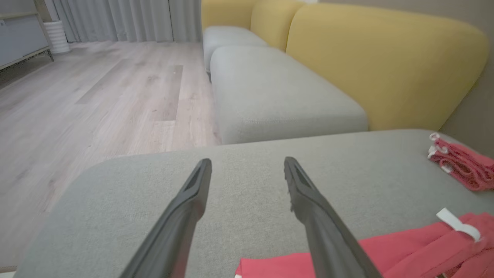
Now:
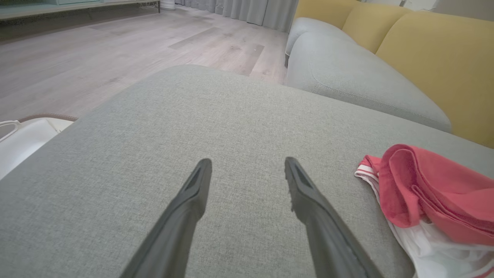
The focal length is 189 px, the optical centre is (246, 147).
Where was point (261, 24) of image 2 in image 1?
[172, 39]
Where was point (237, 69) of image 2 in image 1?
[163, 104]
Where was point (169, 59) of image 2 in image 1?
[82, 120]
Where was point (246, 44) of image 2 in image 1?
[163, 69]
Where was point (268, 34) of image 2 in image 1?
[183, 49]
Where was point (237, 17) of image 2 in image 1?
[144, 39]
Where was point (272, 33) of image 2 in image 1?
[187, 46]
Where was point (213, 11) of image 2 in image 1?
[116, 39]
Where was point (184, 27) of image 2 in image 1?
[88, 70]
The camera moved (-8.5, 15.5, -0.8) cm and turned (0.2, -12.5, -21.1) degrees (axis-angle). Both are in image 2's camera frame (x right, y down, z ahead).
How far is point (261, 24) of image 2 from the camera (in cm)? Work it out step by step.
Same point in image 1: (172, 39)
Lens distortion: small
Without the rotation = (172, 39) rotated by (-0.2, 12.5, 21.1) degrees = (257, 32)
Parallax in y = 32 - 24 = 8 px, too small to triangulate
Depth ~ 332.3 cm
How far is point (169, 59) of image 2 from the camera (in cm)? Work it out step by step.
Same point in image 1: (82, 120)
Lens distortion: too large to triangulate
Depth ~ 136.1 cm
